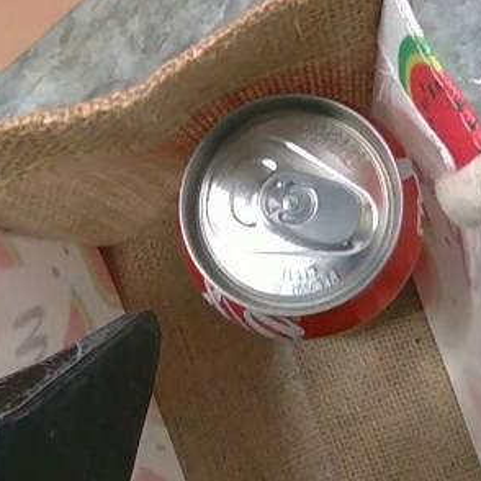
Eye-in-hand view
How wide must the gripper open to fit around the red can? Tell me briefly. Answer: The true width of the red can is 5.9 cm.
